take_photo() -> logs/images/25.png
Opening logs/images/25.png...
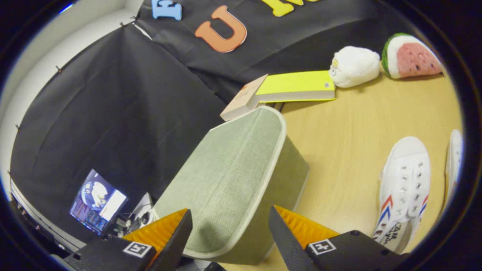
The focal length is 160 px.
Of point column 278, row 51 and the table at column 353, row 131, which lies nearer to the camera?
The nearer one is the table at column 353, row 131.
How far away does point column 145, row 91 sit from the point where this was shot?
Roughly 93.4 centimetres from the viewpoint.
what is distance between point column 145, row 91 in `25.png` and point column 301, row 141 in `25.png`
Roughly 106.6 centimetres.
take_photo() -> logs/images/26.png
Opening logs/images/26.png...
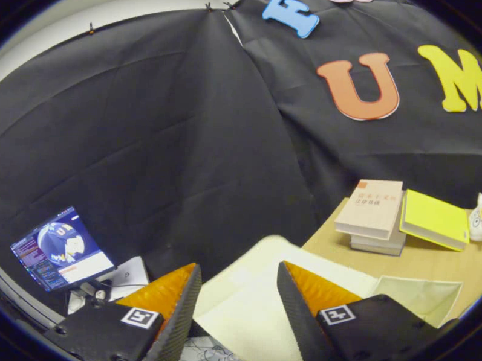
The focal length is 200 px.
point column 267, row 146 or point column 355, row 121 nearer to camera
Pretty sure it's point column 355, row 121.
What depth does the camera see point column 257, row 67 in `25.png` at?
That's 79.2 centimetres.
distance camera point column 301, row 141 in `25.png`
I'd say 38.6 centimetres.
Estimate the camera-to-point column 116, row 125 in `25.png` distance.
84.3 centimetres, roughly.
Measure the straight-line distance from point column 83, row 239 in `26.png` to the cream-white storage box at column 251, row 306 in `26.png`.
They're about 63.5 centimetres apart.
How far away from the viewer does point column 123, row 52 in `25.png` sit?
About 83.1 centimetres.
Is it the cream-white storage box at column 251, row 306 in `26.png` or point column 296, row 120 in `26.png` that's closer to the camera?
It looks like the cream-white storage box at column 251, row 306 in `26.png` is nearer.
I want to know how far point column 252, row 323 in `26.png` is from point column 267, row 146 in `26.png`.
Roughly 83.2 centimetres.
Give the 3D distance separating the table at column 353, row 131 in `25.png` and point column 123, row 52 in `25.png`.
Approximately 153.9 centimetres.
